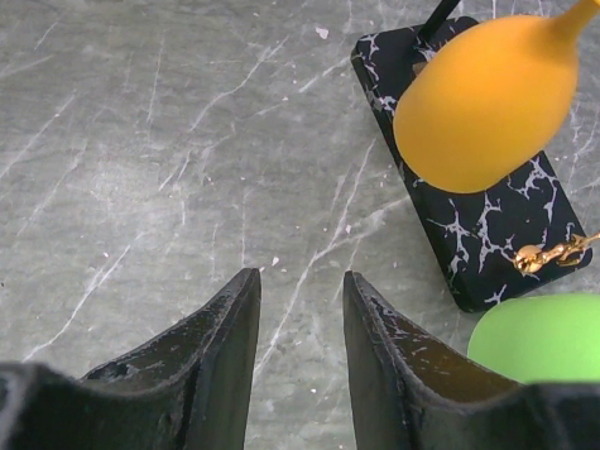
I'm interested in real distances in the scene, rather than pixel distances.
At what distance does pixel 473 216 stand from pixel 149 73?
296mm

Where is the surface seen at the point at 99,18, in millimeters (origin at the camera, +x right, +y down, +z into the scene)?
(-169, -173, 412)

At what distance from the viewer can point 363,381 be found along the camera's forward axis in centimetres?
11.0

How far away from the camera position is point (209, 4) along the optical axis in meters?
0.44

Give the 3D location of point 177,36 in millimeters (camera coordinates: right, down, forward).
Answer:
(-106, -163, 424)

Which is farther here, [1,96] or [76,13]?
[76,13]

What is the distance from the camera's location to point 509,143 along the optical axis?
24.3cm

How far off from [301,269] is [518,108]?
0.700ft

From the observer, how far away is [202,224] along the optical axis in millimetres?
384

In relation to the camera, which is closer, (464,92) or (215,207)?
(464,92)

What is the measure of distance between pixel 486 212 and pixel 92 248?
319 millimetres

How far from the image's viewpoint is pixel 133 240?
37.0cm

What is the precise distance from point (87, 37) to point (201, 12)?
0.10 m

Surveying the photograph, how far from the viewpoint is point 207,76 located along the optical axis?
0.42 m

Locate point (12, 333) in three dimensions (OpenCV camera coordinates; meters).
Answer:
(-0.196, 0.073, 0.336)

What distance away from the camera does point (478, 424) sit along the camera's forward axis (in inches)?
1.78

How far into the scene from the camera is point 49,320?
34.3 centimetres

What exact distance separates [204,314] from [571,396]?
86 mm

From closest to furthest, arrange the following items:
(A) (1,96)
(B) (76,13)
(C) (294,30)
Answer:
(A) (1,96) → (B) (76,13) → (C) (294,30)

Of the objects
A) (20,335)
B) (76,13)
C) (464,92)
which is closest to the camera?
(464,92)

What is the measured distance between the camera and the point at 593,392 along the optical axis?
3.4 cm

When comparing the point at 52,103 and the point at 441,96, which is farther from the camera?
the point at 52,103

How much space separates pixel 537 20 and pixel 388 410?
7.88 inches
